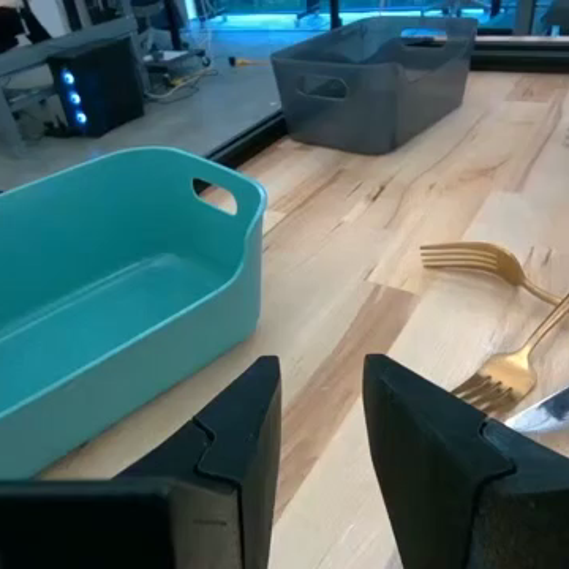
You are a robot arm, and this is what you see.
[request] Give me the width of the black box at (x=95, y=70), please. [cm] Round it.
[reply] I'd put it at 50 centimeters.
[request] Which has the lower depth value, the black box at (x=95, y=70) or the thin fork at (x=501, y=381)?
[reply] It's the thin fork.
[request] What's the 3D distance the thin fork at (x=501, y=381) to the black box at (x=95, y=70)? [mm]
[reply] Around 3316 millimeters, point to point.
